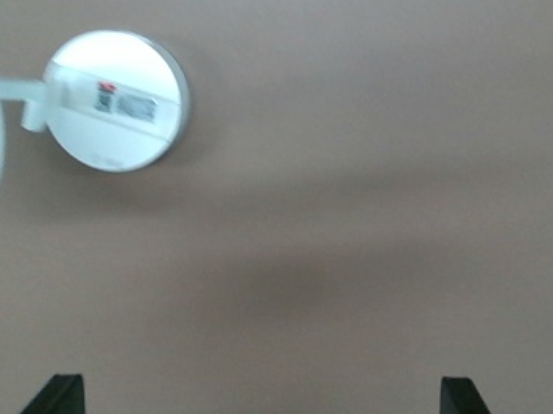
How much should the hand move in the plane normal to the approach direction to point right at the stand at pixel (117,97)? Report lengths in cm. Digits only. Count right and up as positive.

(-14.6, 8.6)

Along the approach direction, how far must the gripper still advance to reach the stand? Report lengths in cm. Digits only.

35.1

